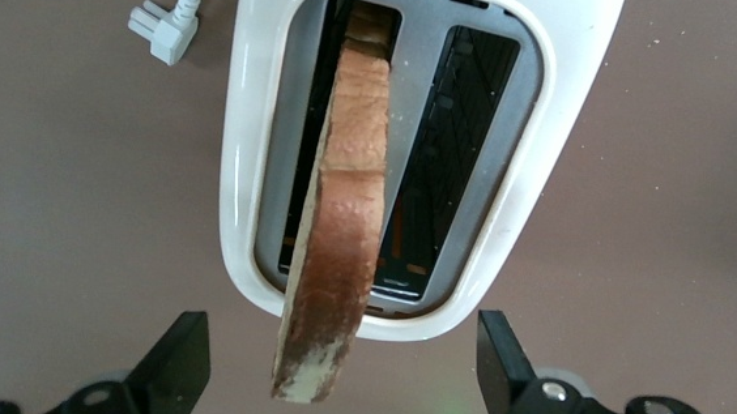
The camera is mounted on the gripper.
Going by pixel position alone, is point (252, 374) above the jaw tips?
No.

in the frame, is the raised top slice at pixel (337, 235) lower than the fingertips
No.

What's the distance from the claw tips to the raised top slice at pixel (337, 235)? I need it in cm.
I'd put it at 5.1cm.

